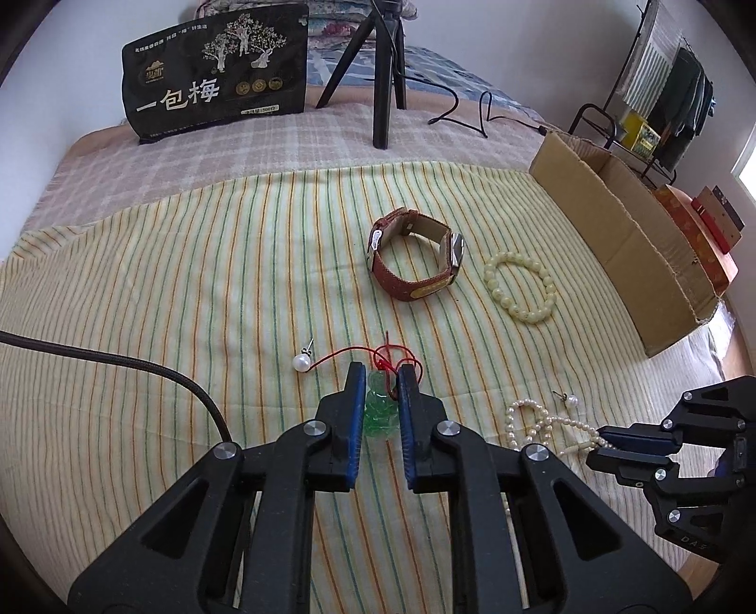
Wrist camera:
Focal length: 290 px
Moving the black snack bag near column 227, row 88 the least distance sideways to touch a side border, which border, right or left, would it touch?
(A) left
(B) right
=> (A)
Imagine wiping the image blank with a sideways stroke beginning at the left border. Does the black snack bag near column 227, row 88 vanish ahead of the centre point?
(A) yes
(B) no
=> (A)
